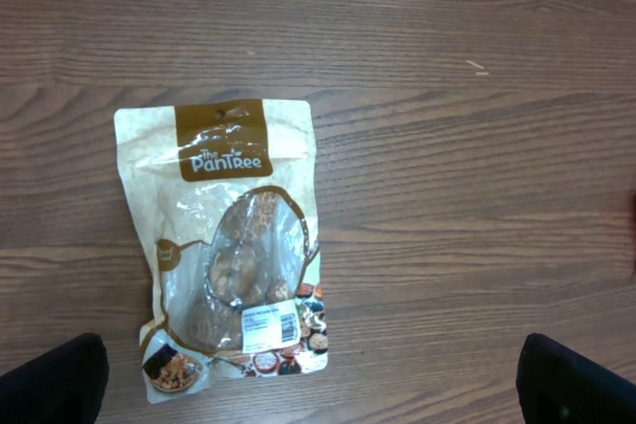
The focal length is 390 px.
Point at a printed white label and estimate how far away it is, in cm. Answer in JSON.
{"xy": [271, 321], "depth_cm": 31.3}
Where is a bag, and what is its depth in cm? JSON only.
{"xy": [217, 158], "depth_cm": 29.6}
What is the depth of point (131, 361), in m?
0.318
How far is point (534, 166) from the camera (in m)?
0.382
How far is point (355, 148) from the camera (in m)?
0.346
